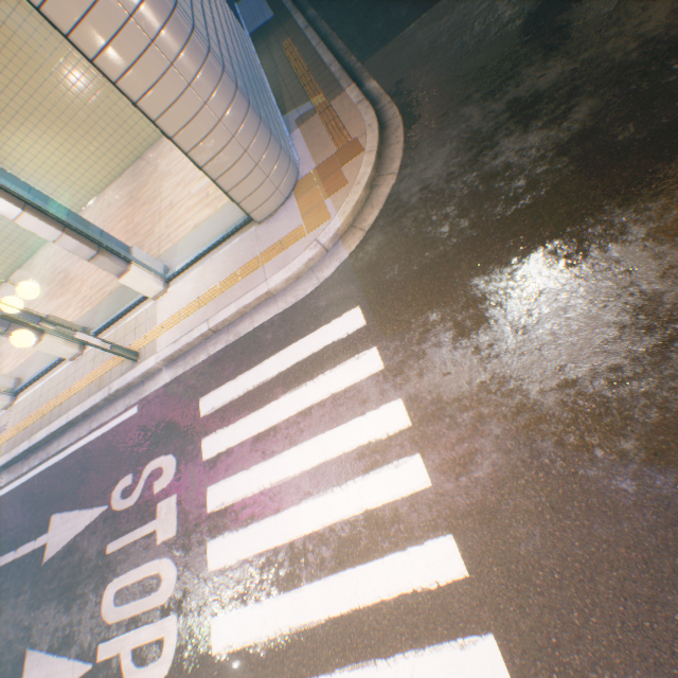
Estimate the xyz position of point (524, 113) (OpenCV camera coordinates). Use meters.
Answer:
(2.63, -3.19, 4.80)

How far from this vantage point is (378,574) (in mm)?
3438

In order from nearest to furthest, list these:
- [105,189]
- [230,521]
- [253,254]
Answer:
[230,521], [253,254], [105,189]

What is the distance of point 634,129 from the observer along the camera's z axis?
155 inches

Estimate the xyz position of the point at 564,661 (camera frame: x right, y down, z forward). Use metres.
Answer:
(1.73, 2.47, 2.60)

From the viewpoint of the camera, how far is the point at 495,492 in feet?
10.6

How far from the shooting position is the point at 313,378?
15.7 ft

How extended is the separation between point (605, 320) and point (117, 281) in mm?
10107

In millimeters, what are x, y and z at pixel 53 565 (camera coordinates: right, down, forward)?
(-5010, 3969, 5949)

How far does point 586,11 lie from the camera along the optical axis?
4.98 meters

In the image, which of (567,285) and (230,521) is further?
(230,521)

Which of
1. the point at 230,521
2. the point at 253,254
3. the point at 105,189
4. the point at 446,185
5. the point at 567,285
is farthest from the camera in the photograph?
the point at 105,189

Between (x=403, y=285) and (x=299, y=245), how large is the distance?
2.08m

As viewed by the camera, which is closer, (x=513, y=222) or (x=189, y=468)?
(x=513, y=222)

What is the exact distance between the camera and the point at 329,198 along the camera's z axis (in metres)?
5.84

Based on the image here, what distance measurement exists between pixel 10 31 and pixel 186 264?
27.2 feet

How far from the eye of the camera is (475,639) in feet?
9.50

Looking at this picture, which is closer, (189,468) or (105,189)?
(189,468)

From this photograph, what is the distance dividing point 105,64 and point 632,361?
6.72 meters

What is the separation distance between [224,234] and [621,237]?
6387mm

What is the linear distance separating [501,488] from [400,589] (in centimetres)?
138

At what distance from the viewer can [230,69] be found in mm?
5434

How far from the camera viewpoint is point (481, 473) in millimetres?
3348
